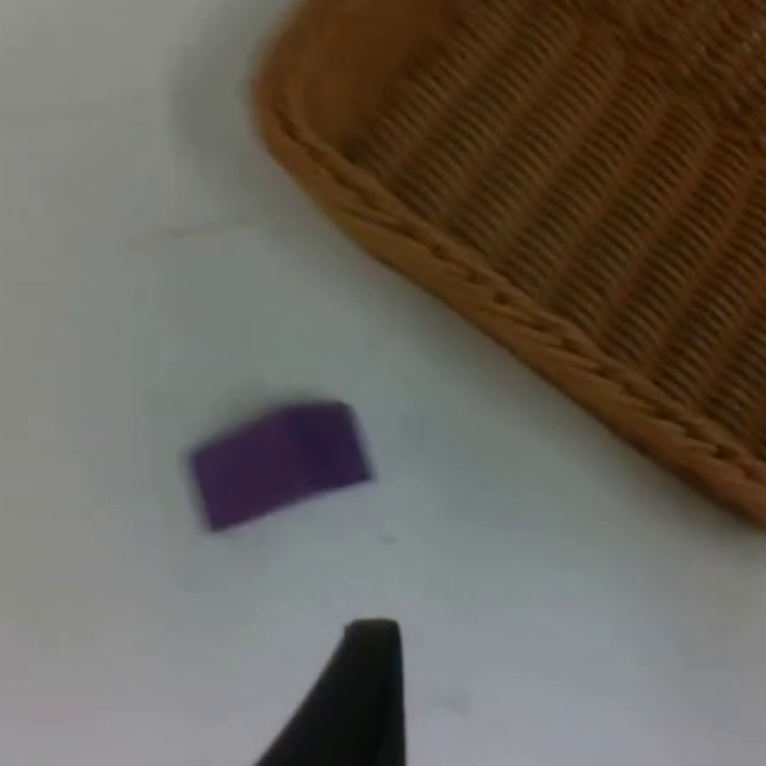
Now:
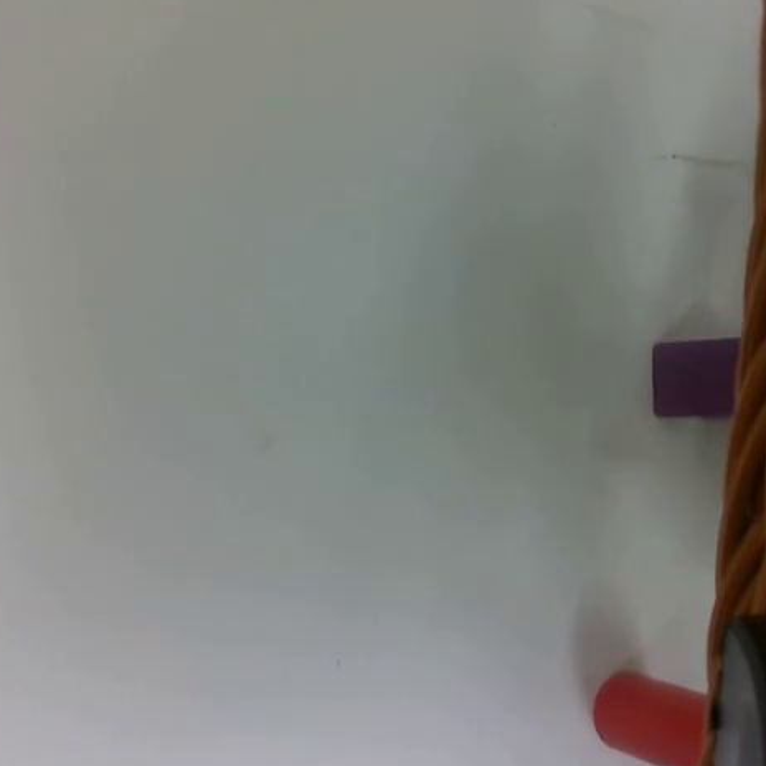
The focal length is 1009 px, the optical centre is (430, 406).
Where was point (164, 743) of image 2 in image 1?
out of view
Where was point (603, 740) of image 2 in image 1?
out of view
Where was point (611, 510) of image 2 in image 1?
[196, 642]
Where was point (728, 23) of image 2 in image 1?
[190, 34]
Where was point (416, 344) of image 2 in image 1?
out of view
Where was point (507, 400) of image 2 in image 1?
[7, 565]
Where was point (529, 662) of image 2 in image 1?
out of view
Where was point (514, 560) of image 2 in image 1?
[72, 753]
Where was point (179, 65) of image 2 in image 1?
out of view
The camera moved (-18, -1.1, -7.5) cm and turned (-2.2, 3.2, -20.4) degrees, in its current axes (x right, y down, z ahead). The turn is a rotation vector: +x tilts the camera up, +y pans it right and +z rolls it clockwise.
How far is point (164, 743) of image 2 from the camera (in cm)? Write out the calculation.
In image 1: out of view, so can't triangulate
Depth ≈ 31.5 cm
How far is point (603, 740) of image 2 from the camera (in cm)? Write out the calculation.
In image 1: out of view, so can't triangulate
Depth ≈ 38.2 cm
